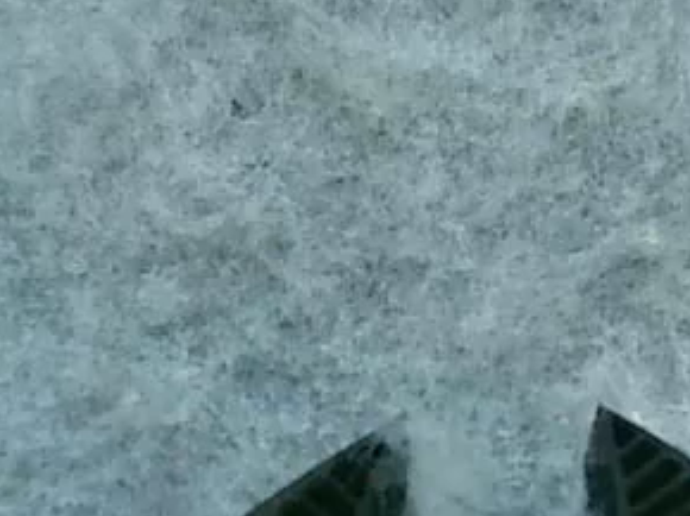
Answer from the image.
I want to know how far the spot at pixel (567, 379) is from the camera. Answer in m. Roughly 0.126 m.
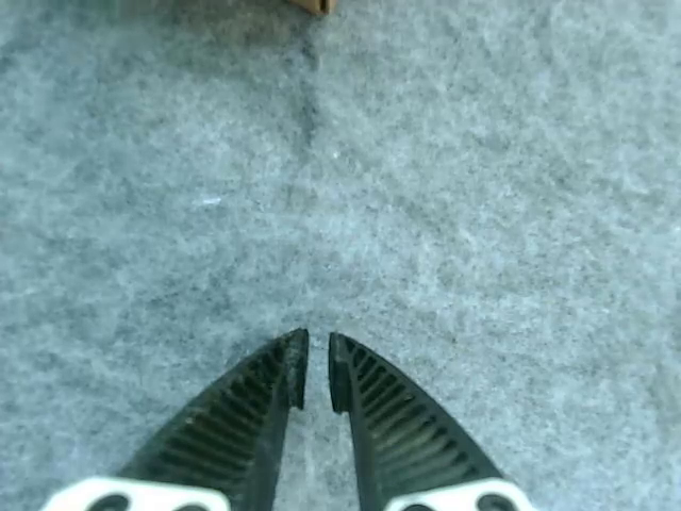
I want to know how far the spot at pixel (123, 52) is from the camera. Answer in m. Roughly 0.137 m.
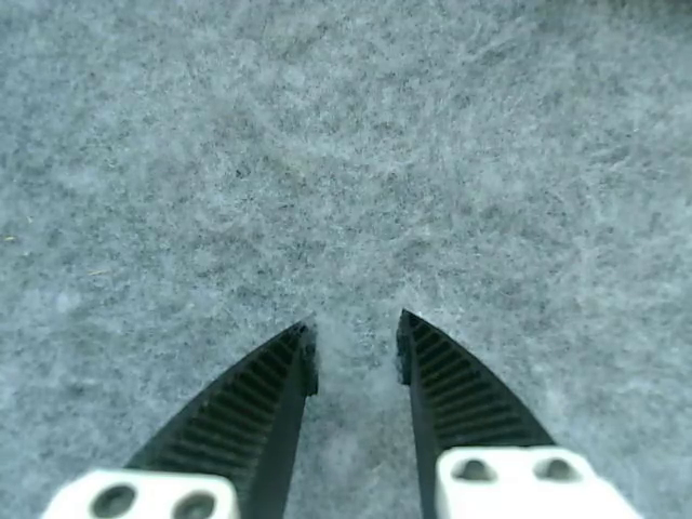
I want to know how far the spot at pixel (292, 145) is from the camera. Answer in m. Roughly 0.135 m.
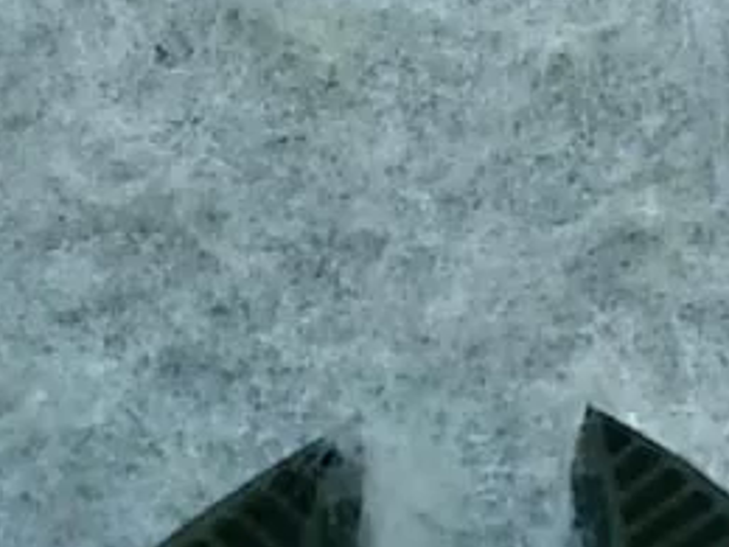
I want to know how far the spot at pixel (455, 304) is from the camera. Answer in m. Roughly 0.130 m.
